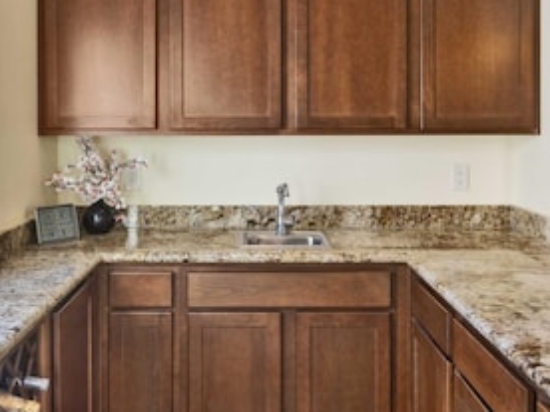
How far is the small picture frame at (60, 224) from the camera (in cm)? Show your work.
Edge pixels: (34, 224), (80, 224)
Physical span ≈ 19.5 cm
Span in the image = 80 - 34 = 46 px
Focal length ≈ 690 px
Distance = focal length · physical span / span in the image = 690 · 19.5 / 46 = 292.5 cm
